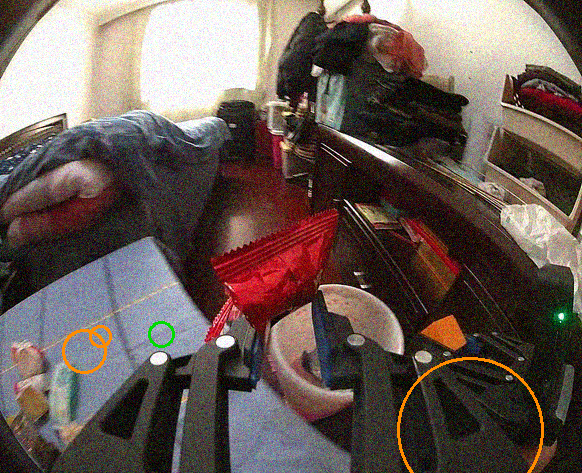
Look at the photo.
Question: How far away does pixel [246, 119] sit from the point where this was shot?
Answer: 227.5cm.

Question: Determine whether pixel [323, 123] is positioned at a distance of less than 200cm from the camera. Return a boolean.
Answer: True

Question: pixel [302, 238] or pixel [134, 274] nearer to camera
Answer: Pixel [302, 238].

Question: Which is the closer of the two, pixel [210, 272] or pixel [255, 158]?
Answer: Pixel [210, 272].

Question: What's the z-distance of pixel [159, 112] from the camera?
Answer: 217.6cm.

